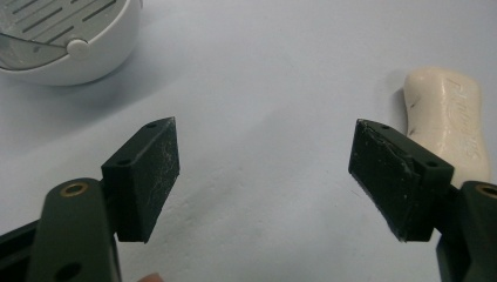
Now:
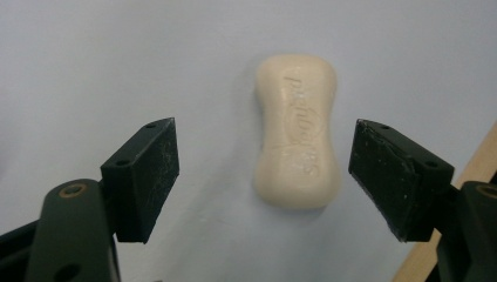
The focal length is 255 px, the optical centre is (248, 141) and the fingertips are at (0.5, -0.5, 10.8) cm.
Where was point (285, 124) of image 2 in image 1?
[448, 113]
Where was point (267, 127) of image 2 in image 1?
[427, 113]
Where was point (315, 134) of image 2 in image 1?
[474, 127]
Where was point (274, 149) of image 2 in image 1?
[436, 130]
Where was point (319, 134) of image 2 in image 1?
[477, 128]
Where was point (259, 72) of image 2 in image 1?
[415, 73]
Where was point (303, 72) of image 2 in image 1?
[460, 79]
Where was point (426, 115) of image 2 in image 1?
out of view
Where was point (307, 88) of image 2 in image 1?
[465, 91]
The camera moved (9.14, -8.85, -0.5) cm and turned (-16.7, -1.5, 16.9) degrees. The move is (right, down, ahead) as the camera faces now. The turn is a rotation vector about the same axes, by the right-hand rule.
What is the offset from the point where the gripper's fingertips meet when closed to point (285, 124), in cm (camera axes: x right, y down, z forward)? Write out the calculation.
In image 1: (448, 113)
Lens distortion: small
Corrected for the turn = (448, 113) rotated by (16.7, 1.5, -16.9) degrees = (453, -37)
Disparity in x = 453 − 285 = 168 px
Pixels from centre = 453 − 248 = 205 px
Depth = (focal length × move right − pixels from centre × move ahead) / disparity = (255 × 9.14 − 205 × (-0.5)) / 168 = (2330.7 − (-102.5)) / 168 = 2433.2 / 168 = 14.5 cm
Right of the camera = (x − centre x) × depth / focal length = (285 − 248) × 14.5 / 255 = 2.1 cm
Down from the camera = (y − centre y) × depth / focal length = (124 − 141) × 14.5 / 255 = -1.0 cm
Offset = (right, down, depth) − fingertips = (2.1, -1.0, 14.5) − (0.5, -0.5, 10.8) = (1.6, -0.5, 3.7) cm
Between the fingers? no
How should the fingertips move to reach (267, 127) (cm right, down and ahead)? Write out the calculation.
In image 1: (427, 113)
Lens distortion: small
Corrected for the turn = (427, 113) rotated by (16.7, 1.5, -16.9) degrees = (429, -29)
Disparity in x = 429 − 267 = 162 px
Pixels from centre = 429 − 248 = 181 px
Depth = (focal length × move right − pixels from centre × move ahead) / disparity = (255 × 9.14 − 181 × (-0.5)) / 162 = (2330.7 − (-90.5)) / 162 = 2421.2 / 162 = 14.9 cm
Right of the camera = (x − centre x) × depth / focal length = (267 − 248) × 14.9 / 255 = 1.1 cm
Down from the camera = (y − centre y) × depth / focal length = (127 − 141) × 14.9 / 255 = -0.8 cm
Offset = (right, down, depth) − fingertips = (1.1, -0.8, 14.9) − (0.5, -0.5, 10.8) = (0.6, -0.3, 4.1) cm
Between the fingers? no
